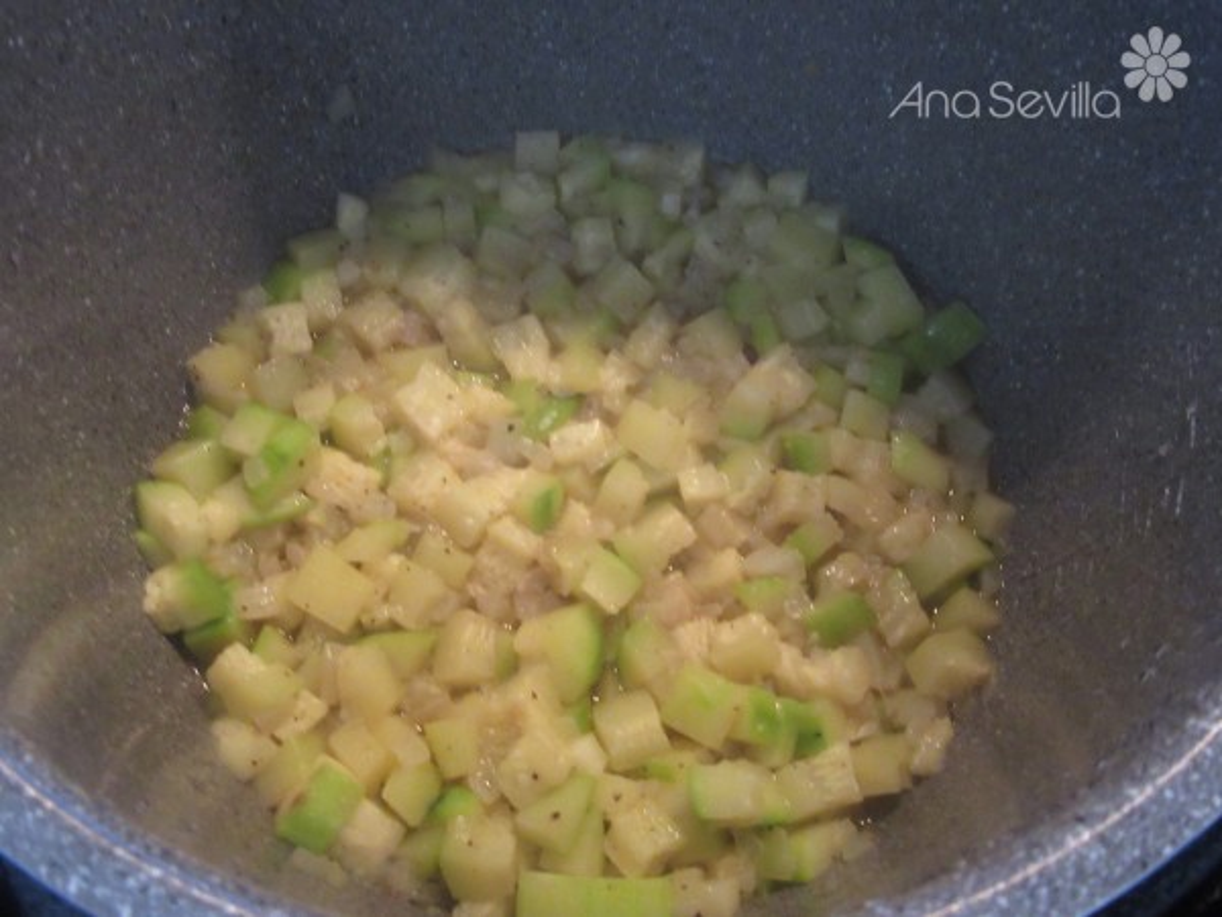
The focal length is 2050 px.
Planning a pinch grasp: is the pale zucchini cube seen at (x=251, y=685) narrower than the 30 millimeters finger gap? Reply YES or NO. YES.
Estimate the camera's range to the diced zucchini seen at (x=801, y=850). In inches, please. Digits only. 15.2
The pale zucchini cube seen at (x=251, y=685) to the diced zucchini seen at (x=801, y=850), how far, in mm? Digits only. 112
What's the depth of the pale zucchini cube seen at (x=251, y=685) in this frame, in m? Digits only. 0.405
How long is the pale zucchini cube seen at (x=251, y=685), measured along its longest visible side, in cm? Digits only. 1.8
